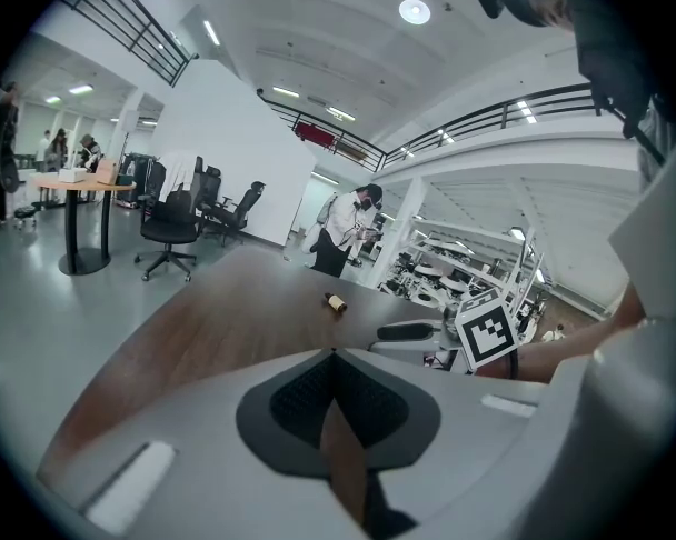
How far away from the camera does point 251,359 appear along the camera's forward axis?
20.9 centimetres

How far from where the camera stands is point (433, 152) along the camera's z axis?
2165 mm

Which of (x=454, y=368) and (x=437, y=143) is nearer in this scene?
(x=454, y=368)

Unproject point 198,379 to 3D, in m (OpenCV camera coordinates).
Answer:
(-0.163, 0.131, 0.142)

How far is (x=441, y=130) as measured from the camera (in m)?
2.40

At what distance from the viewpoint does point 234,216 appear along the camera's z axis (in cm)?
224.5

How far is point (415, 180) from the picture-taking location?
2.68 m

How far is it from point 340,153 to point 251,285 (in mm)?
5309

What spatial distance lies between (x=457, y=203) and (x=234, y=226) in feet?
14.76

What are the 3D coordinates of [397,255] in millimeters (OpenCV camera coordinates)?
(1066, -267, 2920)

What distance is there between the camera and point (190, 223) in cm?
135.4

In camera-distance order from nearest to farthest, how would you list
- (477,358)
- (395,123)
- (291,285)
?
1. (477,358)
2. (291,285)
3. (395,123)

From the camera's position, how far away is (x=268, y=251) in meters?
2.94

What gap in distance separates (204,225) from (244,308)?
10.544 ft

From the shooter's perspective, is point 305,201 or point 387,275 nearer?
point 387,275

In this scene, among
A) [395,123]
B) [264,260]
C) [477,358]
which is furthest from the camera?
[395,123]

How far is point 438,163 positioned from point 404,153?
2434 millimetres

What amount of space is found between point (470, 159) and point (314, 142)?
13.706 ft

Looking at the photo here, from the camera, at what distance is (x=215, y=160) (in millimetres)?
2415

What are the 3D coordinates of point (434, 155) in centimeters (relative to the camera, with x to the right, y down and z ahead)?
(153.5, -181.0, 214.3)

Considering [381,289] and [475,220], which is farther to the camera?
[475,220]

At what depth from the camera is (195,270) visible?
4.836 feet

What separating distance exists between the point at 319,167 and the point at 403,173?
8.239 feet
